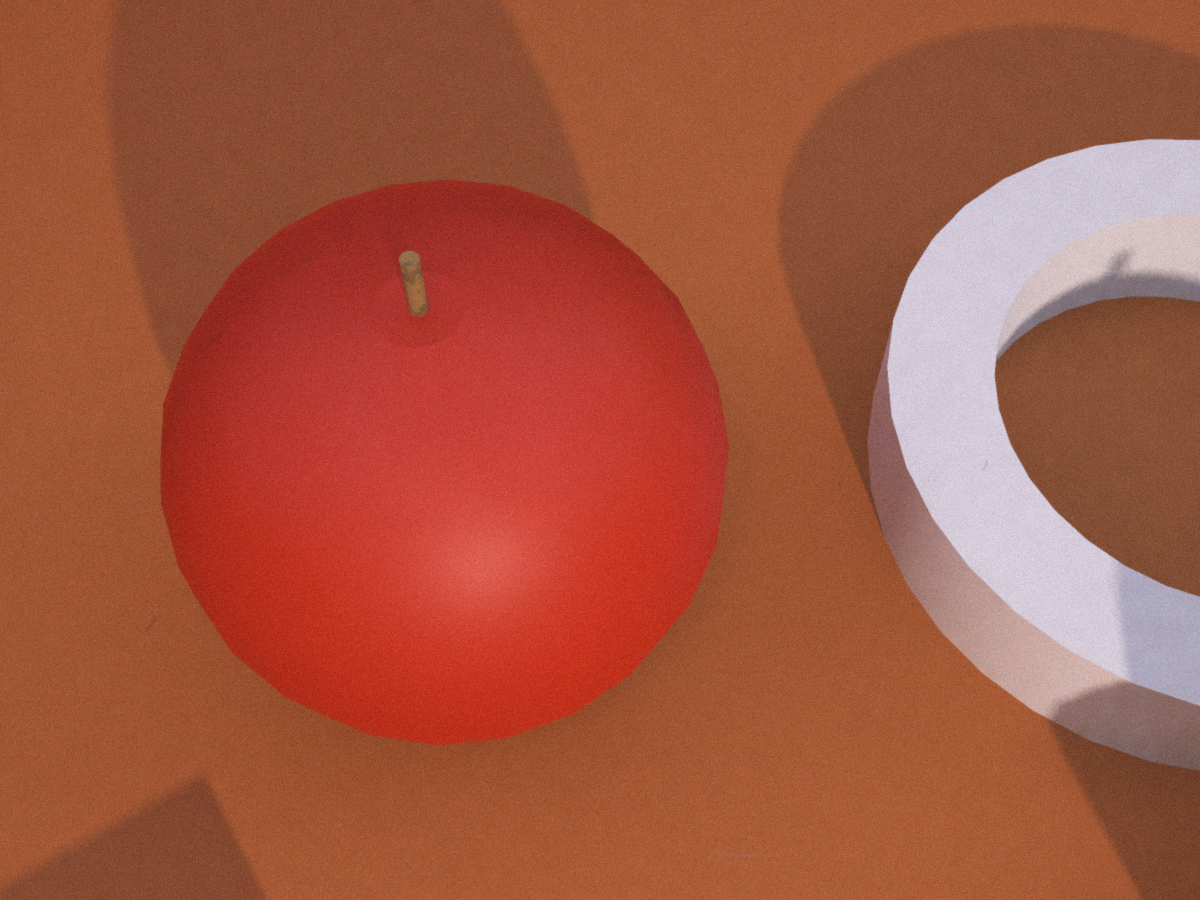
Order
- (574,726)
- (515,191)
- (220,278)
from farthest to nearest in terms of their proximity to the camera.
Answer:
1. (220,278)
2. (574,726)
3. (515,191)

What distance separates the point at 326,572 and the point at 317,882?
0.067m

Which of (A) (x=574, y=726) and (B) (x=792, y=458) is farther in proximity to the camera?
(B) (x=792, y=458)

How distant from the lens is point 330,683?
0.199 meters

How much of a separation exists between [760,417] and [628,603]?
0.082 metres

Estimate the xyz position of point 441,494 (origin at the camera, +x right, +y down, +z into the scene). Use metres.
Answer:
(-0.019, 0.005, 0.185)

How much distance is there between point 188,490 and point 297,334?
0.086 feet

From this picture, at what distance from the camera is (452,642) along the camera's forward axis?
0.627ft

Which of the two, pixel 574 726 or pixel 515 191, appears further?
pixel 574 726

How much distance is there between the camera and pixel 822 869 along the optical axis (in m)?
0.231

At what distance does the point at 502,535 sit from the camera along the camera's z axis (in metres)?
0.187

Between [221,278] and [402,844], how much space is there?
0.118m

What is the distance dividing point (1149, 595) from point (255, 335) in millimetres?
136

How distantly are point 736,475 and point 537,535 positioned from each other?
0.085 metres

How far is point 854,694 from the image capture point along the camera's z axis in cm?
24.6

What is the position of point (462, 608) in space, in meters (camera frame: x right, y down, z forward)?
(-0.017, 0.020, 0.189)

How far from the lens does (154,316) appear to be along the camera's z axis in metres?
0.287

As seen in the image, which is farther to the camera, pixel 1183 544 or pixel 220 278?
pixel 220 278

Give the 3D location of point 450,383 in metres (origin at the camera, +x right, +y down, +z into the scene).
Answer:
(-0.019, -0.008, 0.188)

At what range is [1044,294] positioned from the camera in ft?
0.895

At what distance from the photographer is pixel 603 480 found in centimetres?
19.2

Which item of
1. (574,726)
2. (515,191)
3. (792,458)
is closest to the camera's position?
(515,191)

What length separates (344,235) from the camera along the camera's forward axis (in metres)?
0.202
